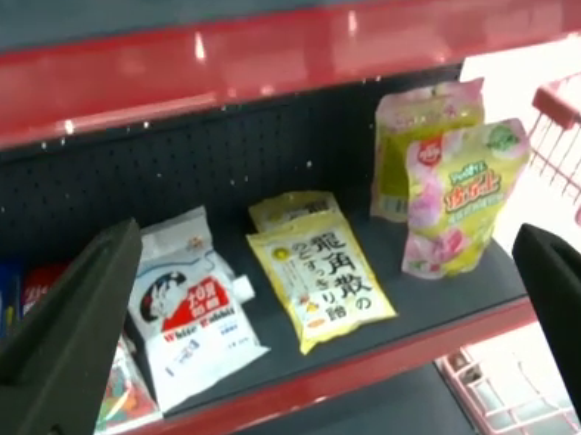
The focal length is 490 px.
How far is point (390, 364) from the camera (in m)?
0.59
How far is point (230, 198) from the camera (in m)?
0.71
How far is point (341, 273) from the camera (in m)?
0.62
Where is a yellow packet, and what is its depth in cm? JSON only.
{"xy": [310, 254], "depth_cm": 63.8}
